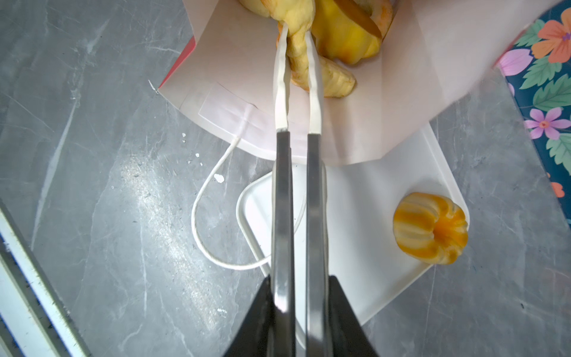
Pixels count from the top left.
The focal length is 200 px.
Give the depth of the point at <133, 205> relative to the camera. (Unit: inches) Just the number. 8.9
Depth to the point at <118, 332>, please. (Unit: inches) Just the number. 8.4
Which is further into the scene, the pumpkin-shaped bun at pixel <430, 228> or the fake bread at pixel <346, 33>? pumpkin-shaped bun
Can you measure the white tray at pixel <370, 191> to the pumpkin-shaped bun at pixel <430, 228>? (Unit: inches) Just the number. 3.3
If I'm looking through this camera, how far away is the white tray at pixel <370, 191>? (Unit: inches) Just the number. 11.4
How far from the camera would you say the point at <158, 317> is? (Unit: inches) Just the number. 8.8
